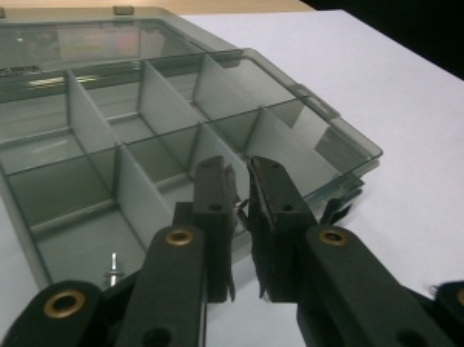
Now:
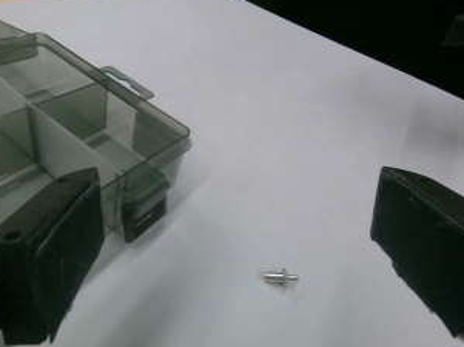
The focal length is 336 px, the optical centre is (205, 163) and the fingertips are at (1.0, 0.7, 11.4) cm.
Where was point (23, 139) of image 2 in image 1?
[240, 136]
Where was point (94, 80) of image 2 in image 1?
[294, 95]
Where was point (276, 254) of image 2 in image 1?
[437, 274]
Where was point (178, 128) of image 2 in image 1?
[369, 148]
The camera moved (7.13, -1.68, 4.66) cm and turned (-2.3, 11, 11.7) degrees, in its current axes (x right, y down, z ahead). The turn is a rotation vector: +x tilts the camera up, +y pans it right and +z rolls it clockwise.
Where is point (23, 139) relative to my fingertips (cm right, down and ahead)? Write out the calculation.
Same point in image 1: (240, 136)
Lens distortion: small
With the camera's turn undone = (240, 136) rotated by (2.3, -11, -11.7) degrees = (168, 122)
Disparity in x = 168 - 23 = 145 px
Pixels from centre = 168 - 205 = -37 px
Depth = (focal length · move right - pixels from centre · move ahead) / disparity = (336 · 7.13 - (-37) · 4.66) / 145 = (2395.68 - (-172.42)) / 145 = 2568.1 / 145 = 17.7 cm
Right of the camera = (x - centre x) · depth / focal length = (23 - 205) · 17.7 / 336 = -9.6 cm
Down from the camera = (y - centre y) · depth / focal length = (139 - 163) · 17.7 / 336 = -1.3 cm
Offset = (right, down, depth) - fingertips = (-9.6, -1.3, 17.7) - (1.0, 0.7, 11.4) = (-10.6, -2.0, 6.3) cm
If I closed now, would that point be between the fingertips? no
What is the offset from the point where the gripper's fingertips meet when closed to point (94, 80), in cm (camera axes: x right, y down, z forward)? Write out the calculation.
Same point in image 1: (294, 95)
Lens distortion: small
With the camera's turn undone = (294, 95) rotated by (2.3, -11, -11.7) degrees = (212, 73)
Disparity in x = 212 - 94 = 118 px
Pixels from centre = 212 - 205 = 7 px
Depth = (focal length · move right - pixels from centre · move ahead) / disparity = (336 · 7.13 - 7 · 4.66) / 118 = (2395.68 - 32.62) / 118 = 2363.06 / 118 = 20.0 cm
Right of the camera = (x - centre x) · depth / focal length = (94 - 205) · 20.0 / 336 = -6.6 cm
Down from the camera = (y - centre y) · depth / focal length = (80 - 163) · 20.0 / 336 = -4.9 cm
Offset = (right, down, depth) - fingertips = (-6.6, -4.9, 20.0) - (1.0, 0.7, 11.4) = (-7.6, -5.6, 8.6) cm
If I closed now, would that point be between the fingertips? no
